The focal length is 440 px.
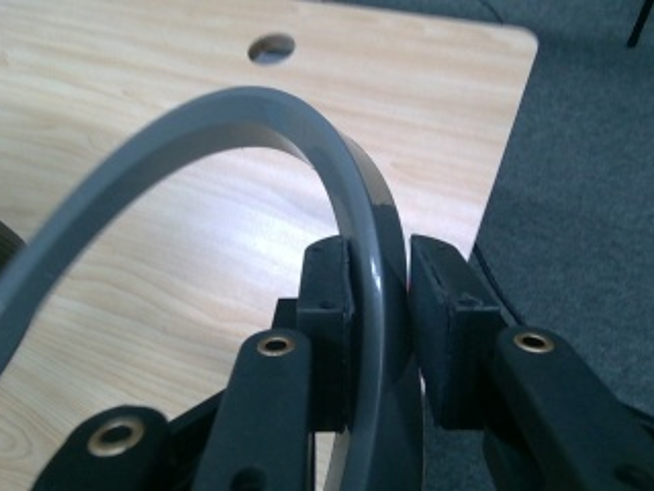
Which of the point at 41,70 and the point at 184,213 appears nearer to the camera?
the point at 184,213

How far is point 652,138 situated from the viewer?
43.14 inches

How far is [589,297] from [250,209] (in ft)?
2.797

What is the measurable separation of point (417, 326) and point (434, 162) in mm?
283

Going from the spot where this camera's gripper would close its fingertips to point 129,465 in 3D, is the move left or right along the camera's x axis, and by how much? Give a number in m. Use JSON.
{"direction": "left", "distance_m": 0.035}

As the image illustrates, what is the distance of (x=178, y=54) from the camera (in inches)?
18.69

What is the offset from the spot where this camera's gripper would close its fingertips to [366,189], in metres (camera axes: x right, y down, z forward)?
(-0.002, -0.023, 0.003)

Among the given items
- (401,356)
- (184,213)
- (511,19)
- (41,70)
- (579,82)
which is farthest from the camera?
(511,19)

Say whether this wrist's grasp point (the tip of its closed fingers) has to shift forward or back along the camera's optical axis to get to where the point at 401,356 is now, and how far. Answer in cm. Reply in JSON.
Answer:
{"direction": "back", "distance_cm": 2.1}

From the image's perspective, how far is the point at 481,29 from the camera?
423mm

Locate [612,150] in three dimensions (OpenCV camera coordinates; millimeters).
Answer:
(723, -241, 1097)

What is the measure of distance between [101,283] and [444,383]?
0.329 m

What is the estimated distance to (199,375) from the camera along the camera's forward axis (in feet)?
0.968

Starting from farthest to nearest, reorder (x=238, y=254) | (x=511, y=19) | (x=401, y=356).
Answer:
(x=511, y=19), (x=238, y=254), (x=401, y=356)

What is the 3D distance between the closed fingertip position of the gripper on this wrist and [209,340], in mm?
222

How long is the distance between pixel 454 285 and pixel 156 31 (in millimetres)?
534

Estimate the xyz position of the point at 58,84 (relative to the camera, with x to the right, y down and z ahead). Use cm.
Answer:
(-28.6, -17.1, 47.8)

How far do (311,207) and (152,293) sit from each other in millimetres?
136

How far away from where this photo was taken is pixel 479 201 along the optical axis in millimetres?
329

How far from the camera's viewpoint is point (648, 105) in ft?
3.765

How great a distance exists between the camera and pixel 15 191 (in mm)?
408

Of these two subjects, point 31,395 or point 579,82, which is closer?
point 31,395

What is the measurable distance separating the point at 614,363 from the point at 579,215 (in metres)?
0.347

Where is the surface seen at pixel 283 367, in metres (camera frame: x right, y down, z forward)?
(-0.006, 0.018, 0.065)

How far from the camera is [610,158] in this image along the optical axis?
3.564 feet

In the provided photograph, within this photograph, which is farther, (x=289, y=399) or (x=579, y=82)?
(x=579, y=82)

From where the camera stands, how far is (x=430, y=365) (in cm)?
8.3
